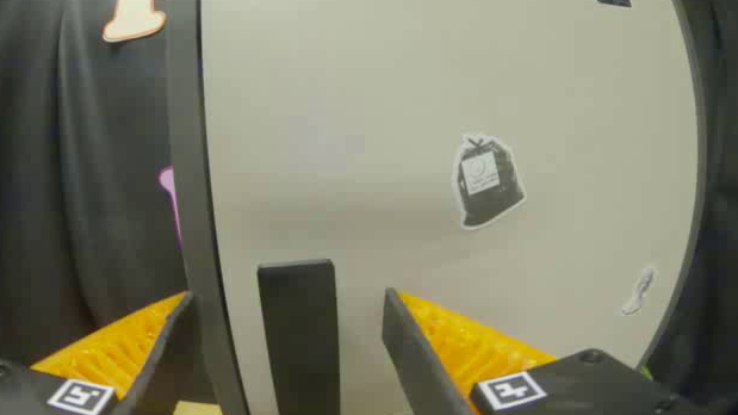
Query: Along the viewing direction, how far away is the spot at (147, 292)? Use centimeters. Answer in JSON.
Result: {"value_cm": 77.5}
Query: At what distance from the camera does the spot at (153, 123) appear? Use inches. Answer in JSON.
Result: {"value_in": 28.1}
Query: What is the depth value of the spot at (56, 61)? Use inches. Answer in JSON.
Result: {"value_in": 25.1}
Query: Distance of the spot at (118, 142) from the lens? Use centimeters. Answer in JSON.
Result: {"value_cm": 71.2}
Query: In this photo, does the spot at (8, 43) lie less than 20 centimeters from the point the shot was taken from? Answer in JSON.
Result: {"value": false}
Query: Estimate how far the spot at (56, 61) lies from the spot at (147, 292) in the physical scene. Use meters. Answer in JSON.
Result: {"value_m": 0.673}
